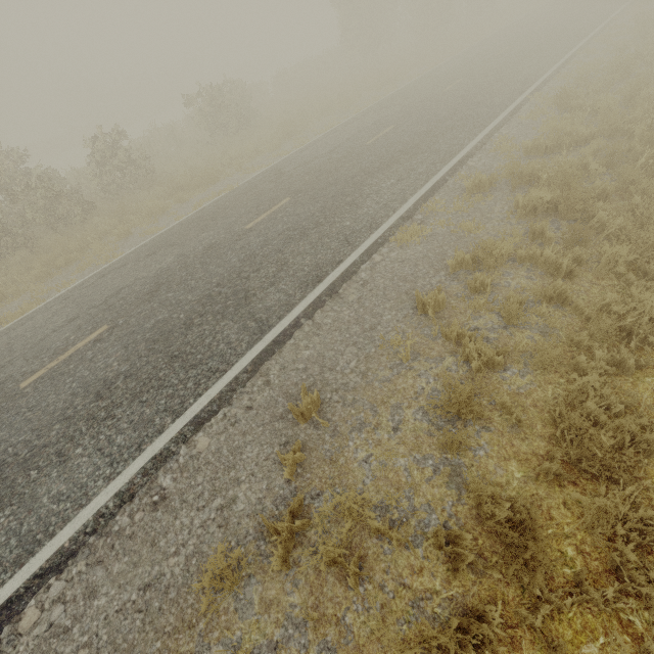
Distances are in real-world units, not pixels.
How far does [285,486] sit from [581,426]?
3.19 meters

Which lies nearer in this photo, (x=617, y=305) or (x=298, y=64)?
(x=617, y=305)

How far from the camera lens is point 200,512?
153 inches

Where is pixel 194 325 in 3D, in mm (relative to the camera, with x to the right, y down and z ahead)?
(-2521, -29, 6230)

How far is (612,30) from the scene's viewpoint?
1566 cm

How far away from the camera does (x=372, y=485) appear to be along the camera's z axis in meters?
3.62

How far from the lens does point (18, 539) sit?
4000 mm

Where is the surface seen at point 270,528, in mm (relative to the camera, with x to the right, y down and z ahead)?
(-593, 2110, 3418)

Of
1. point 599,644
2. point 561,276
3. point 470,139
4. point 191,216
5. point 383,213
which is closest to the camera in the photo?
point 599,644

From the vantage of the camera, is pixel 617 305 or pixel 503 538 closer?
pixel 503 538

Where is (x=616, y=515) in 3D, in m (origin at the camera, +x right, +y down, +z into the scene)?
(2.59, 1.69, 2.93)

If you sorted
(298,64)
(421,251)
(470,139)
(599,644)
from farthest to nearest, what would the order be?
1. (298,64)
2. (470,139)
3. (421,251)
4. (599,644)

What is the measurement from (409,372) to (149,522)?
376cm

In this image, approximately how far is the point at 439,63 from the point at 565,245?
803 inches

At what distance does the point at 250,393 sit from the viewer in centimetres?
498

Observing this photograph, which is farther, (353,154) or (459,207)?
(353,154)

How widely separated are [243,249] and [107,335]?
3.44 metres

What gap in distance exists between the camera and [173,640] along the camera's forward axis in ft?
10.1

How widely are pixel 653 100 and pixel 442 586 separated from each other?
12.2 meters

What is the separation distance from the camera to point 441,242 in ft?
21.7

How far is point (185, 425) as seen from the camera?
15.4 feet

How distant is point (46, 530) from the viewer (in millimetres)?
4004
